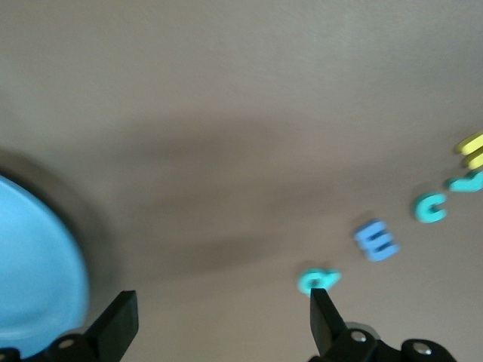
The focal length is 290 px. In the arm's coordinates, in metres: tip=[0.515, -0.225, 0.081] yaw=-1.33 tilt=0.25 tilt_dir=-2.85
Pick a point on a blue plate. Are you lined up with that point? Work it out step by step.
Blue plate: at (44, 283)
Going straight down, the gripper lands at: (229, 223)
Error right in the picture ≈ -0.163 m
Error up in the picture ≈ -0.048 m
Picture right, in the arm's axes = (cos(yaw), sin(yaw)) = (cos(-1.33), sin(-1.33)) = (0.238, -0.971)
Picture up, in the arm's axes = (-sin(yaw), cos(yaw)) = (0.971, 0.238)
Move = error right · picture right + error up · picture up = -0.163 · (0.238, -0.971) + (-0.048) · (0.971, 0.238) = (-0.085, 0.147) m
New position = tip + move = (0.515, -0.225) + (-0.085, 0.147) = (0.430, -0.078) m
Length of the move = √((-0.085)² + 0.147²) = 0.170 m
Lined up (within 0.02 m)? 0.170 ≥ 0.02, so no
